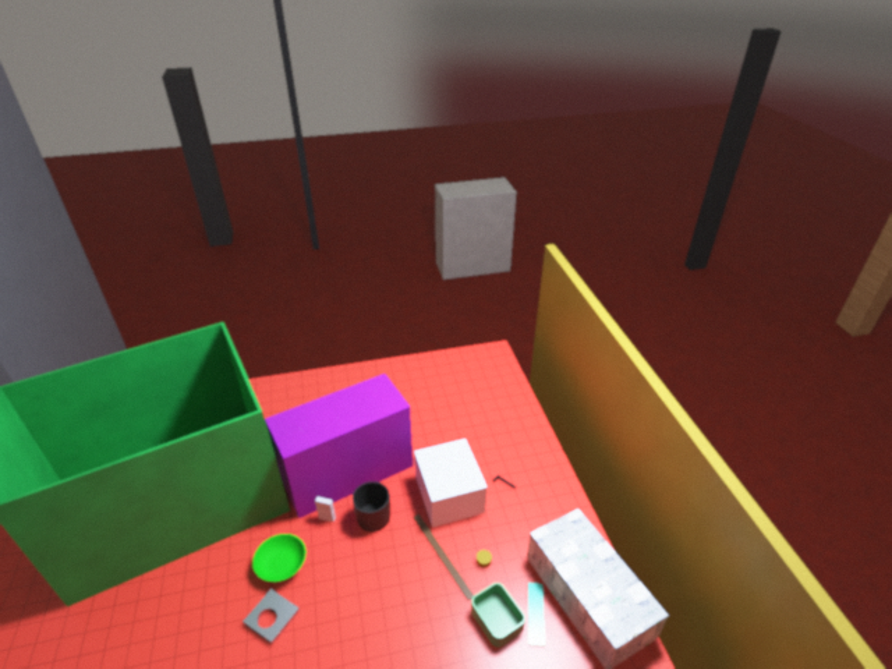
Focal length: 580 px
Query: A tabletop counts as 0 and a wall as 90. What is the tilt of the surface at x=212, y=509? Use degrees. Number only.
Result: 90
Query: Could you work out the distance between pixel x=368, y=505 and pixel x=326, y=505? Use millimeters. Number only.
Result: 85
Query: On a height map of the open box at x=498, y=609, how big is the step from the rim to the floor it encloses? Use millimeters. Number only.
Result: 27
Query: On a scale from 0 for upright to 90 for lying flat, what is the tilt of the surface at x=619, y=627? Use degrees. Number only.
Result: 90
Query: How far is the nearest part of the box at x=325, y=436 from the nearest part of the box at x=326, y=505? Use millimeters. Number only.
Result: 11
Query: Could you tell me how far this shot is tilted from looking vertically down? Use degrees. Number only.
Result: 52
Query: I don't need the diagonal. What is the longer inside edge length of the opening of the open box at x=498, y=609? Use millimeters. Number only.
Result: 69
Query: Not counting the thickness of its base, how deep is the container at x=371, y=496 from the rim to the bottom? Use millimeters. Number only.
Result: 57
